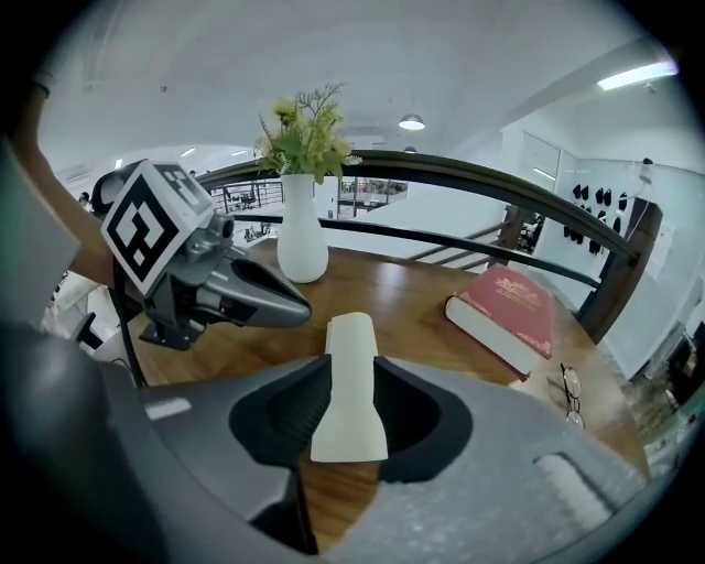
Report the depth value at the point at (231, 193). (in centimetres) about 440.4 centimetres
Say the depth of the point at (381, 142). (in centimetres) about 354.3 centimetres
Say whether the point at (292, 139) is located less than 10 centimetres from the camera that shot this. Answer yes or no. no
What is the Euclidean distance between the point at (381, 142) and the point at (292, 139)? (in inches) about 186.6 inches
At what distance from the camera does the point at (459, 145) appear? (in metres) about 2.873 metres
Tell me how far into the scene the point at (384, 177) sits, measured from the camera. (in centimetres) about 43.4 centimetres
